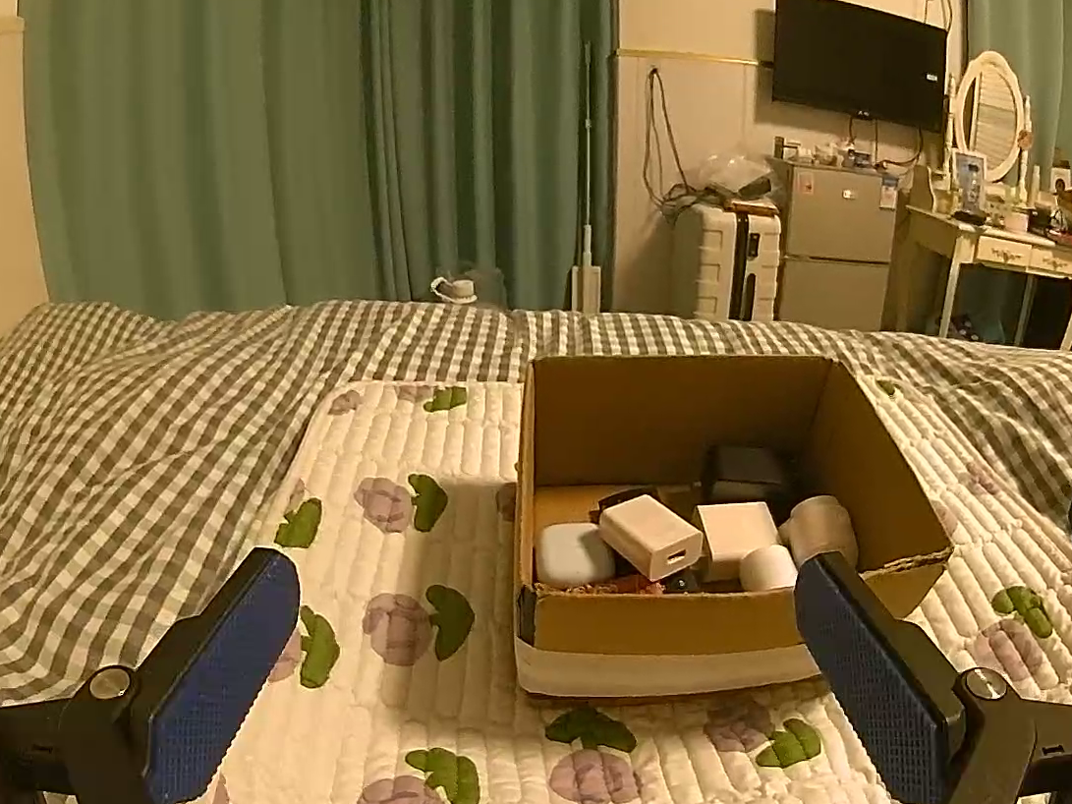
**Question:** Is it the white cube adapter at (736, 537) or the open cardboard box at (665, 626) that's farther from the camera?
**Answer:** the white cube adapter

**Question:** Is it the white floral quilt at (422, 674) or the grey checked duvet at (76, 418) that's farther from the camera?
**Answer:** the grey checked duvet

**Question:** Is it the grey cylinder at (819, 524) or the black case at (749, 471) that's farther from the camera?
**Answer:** the black case

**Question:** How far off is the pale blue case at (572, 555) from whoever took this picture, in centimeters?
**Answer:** 35.2 centimeters

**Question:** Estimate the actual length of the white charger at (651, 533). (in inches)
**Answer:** 2.5 inches

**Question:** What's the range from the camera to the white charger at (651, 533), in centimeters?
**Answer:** 33.2 centimeters

